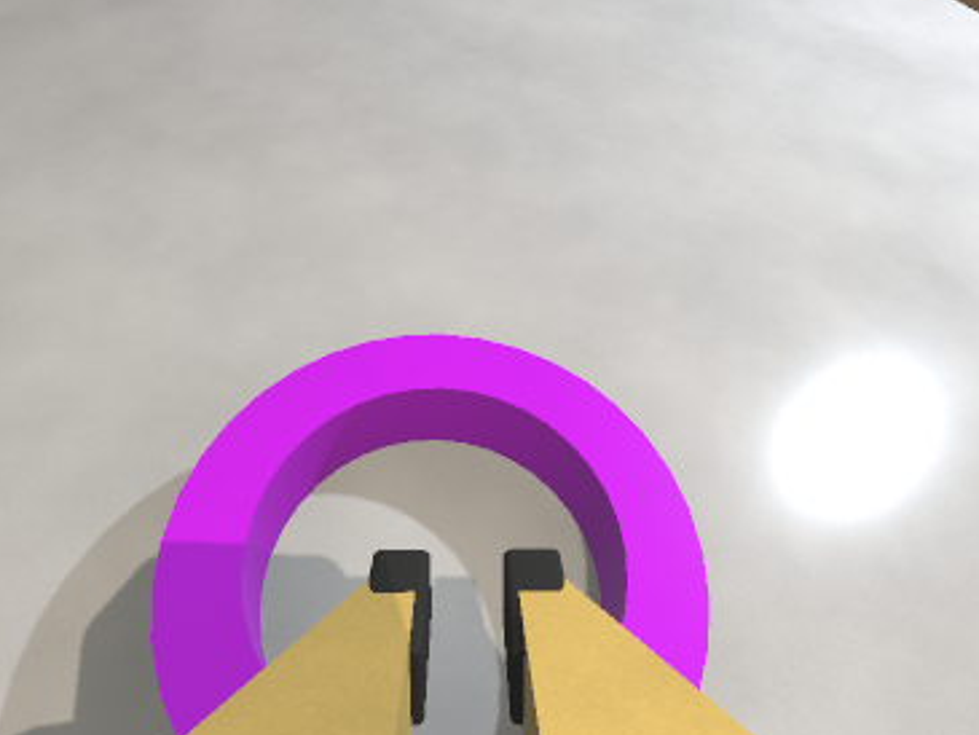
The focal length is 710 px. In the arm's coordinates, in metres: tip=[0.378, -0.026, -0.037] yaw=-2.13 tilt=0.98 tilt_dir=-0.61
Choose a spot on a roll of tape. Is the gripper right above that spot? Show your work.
Roll of tape: at (395, 411)
Spot straight below the gripper: (448, 671)
Gap right in the image: about -0.015 m
Gap up in the image: about 0.053 m
Image right, in the arm's axes = (cos(yaw), sin(yaw)) = (cos(-2.13), sin(-2.13)) = (-0.531, -0.848)
Image up, in the arm's axes = (-sin(yaw), cos(yaw)) = (0.848, -0.531)
Move = gap right * image right + gap up * image up = -0.015 * (-0.531, -0.848) + 0.053 * (0.848, -0.531) = (0.053, -0.015) m
Target = tip + move = (0.378, -0.026) + (0.053, -0.015) = (0.431, -0.041) m
Length of the move = sqrt(0.053^2 + (-0.015)^2) = 0.055 m
Lined up (within 0.02 m)? 0.055 >= 0.02, so no
